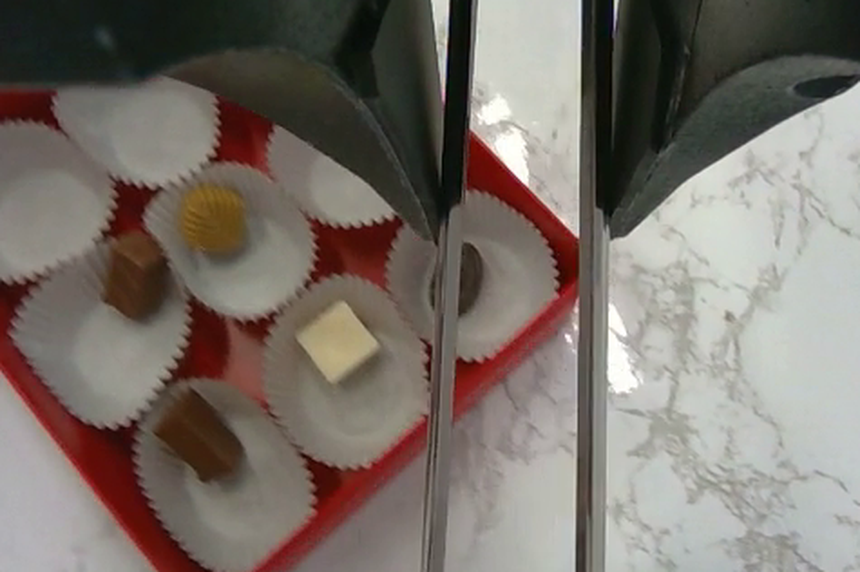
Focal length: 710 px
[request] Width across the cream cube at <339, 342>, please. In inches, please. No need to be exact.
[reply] approximately 1 inch
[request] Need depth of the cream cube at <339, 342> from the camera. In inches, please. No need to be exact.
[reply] approximately 12 inches
